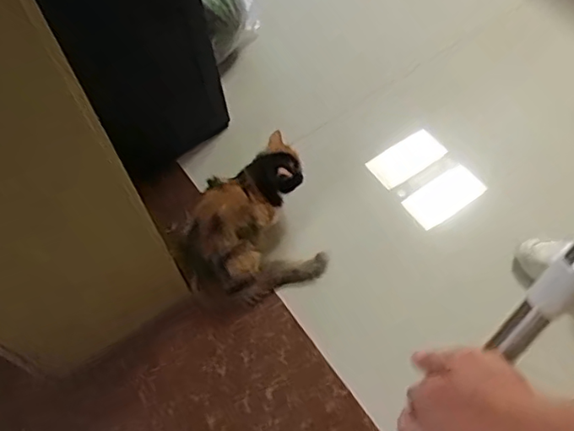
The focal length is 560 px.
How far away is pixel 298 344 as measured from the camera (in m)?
1.083

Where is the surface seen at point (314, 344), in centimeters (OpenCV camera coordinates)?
(5.4, 25.5, 110.7)

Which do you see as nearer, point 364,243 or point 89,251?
point 89,251

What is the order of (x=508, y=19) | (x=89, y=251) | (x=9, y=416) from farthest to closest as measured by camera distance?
1. (x=508, y=19)
2. (x=9, y=416)
3. (x=89, y=251)

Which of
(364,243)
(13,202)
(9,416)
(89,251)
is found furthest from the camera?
(364,243)

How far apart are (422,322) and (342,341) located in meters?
0.185

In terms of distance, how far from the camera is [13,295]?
2.524 ft

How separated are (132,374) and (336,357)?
39.7 cm

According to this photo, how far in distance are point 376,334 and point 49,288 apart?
658mm

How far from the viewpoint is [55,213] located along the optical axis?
2.279 ft

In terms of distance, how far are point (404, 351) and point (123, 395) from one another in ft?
1.841

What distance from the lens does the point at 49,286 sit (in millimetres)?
783

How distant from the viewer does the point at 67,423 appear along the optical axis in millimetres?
992

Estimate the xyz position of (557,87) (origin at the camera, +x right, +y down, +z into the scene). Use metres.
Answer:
(0.937, -0.443, 1.938)

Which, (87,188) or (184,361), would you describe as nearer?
(87,188)

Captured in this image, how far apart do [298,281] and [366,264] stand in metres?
0.170

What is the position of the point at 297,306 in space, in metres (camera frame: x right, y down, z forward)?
(0.021, 0.182, 1.122)

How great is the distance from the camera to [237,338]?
1077mm

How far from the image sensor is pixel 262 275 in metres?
1.095

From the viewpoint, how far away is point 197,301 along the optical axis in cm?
110.4

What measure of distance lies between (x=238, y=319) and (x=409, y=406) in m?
0.634

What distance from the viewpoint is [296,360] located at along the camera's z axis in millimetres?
1062

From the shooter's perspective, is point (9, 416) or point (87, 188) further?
point (9, 416)
